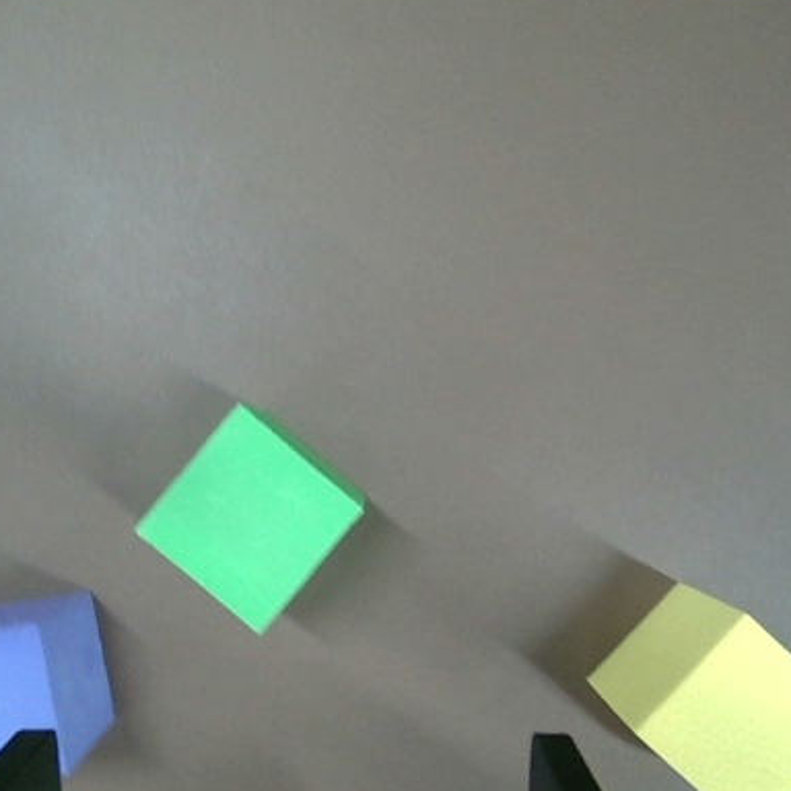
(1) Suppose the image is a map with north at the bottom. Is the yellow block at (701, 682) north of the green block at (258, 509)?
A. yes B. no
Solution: A
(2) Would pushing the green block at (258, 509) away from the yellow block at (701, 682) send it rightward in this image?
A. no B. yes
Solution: A
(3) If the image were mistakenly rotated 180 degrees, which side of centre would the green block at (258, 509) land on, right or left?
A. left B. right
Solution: B
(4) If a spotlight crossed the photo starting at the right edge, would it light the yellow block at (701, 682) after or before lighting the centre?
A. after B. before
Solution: B
